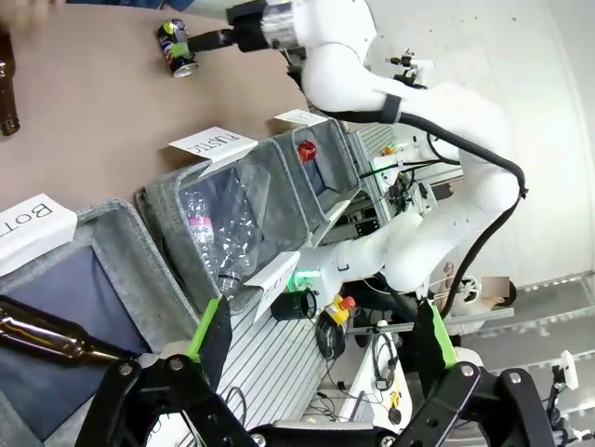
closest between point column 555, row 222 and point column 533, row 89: point column 533, row 89
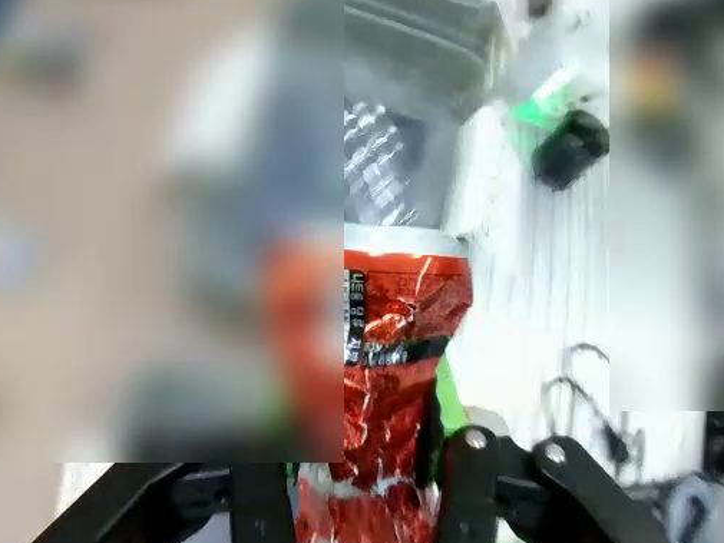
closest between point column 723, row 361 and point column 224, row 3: point column 224, row 3
